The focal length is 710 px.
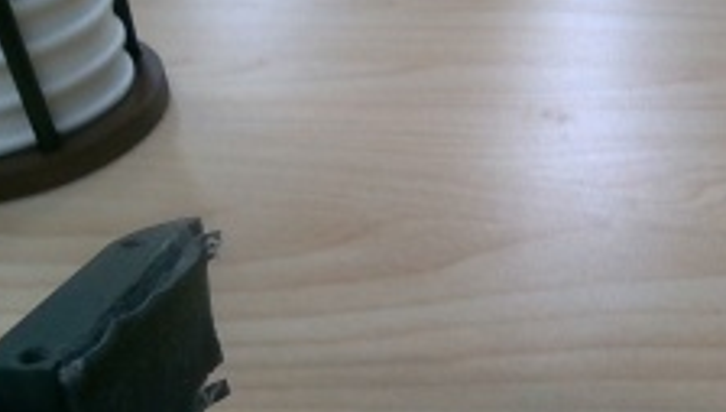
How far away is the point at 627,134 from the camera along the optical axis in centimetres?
23.9

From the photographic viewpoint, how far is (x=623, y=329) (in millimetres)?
173

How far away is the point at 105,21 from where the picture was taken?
0.814 feet

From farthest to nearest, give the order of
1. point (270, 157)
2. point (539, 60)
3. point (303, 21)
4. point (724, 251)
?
point (303, 21)
point (539, 60)
point (270, 157)
point (724, 251)

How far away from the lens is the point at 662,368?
0.16 metres

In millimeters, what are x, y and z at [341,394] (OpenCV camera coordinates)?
(-4, 44, 166)

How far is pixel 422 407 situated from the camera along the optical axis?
0.16m

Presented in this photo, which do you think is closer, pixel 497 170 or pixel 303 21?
pixel 497 170

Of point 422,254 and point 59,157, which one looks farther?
point 59,157

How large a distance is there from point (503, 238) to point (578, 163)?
4.6 centimetres

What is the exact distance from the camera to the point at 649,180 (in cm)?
21.8

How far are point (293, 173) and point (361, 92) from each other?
56 millimetres

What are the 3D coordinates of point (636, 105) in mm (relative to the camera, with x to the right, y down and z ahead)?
(102, -37, 254)

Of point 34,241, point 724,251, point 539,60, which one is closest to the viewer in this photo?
point 724,251

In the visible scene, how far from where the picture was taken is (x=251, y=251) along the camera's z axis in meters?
0.21

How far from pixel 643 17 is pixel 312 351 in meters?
0.23

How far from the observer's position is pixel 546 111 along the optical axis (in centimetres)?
25.5

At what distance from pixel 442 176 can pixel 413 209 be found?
19 mm

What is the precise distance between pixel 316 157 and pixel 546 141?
0.261 ft

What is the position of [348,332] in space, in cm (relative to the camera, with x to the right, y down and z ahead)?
(-0.3, 3.2, 18.1)

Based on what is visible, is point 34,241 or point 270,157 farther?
point 270,157

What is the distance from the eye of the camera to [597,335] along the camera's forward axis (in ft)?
0.56

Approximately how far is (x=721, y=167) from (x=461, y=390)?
0.12 meters
